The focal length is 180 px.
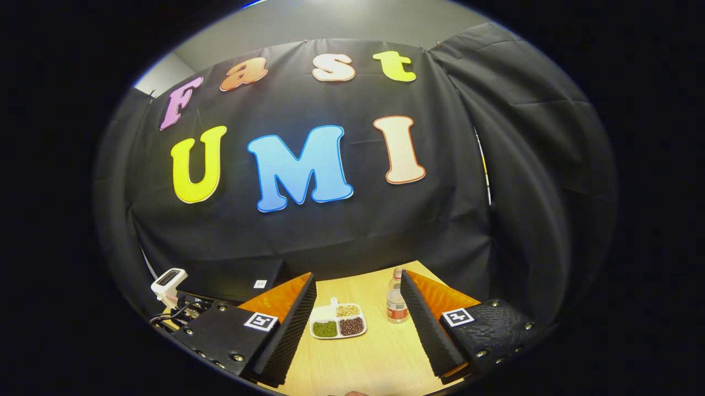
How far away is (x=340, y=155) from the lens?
55.9 centimetres

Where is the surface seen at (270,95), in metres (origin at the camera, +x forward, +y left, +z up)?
(0.469, 0.303, 0.436)

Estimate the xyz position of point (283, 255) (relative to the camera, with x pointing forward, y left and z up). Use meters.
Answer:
(0.575, 0.254, -0.222)

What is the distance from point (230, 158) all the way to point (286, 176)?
22.6 centimetres

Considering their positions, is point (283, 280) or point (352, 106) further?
point (352, 106)

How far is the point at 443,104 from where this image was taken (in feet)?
1.911

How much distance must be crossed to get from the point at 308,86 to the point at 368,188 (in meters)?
0.490

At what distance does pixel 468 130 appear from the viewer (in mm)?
587

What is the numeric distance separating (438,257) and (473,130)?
66.5 cm

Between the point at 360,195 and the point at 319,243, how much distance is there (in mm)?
239

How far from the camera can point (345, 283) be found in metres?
0.601

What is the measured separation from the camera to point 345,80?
0.519m

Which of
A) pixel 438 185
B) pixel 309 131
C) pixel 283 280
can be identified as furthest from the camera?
pixel 438 185

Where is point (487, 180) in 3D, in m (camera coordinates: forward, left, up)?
(0.608, -0.592, 0.106)

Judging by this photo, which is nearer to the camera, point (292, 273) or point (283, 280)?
point (283, 280)

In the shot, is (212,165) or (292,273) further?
(292,273)

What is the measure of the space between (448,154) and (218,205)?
0.907 m

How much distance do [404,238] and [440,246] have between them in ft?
0.599

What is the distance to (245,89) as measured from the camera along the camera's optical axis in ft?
1.433

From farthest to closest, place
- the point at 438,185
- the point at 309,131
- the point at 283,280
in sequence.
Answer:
the point at 438,185
the point at 309,131
the point at 283,280

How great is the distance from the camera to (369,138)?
1.864ft

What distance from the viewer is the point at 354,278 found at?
2.066 ft

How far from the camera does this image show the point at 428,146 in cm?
60.8
